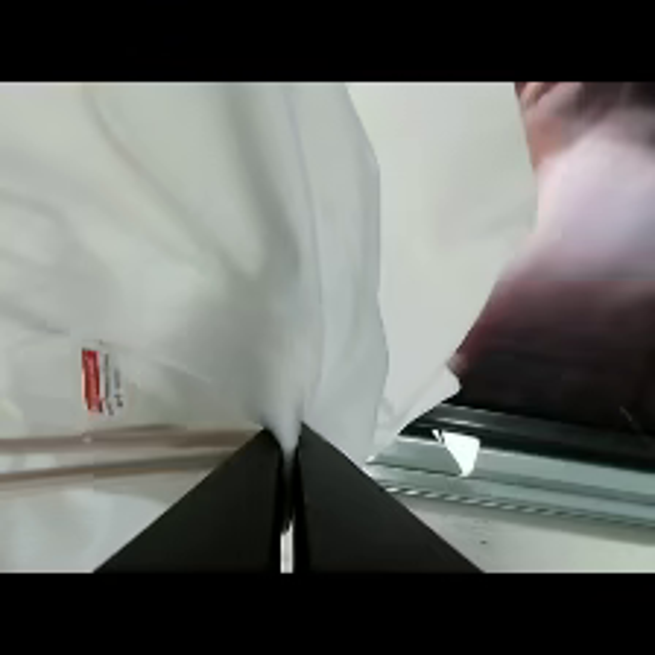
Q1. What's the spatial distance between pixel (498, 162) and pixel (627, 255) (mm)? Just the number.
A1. 85

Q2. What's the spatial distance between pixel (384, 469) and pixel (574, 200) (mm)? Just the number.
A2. 180

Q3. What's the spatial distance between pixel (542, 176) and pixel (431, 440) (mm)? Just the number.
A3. 155

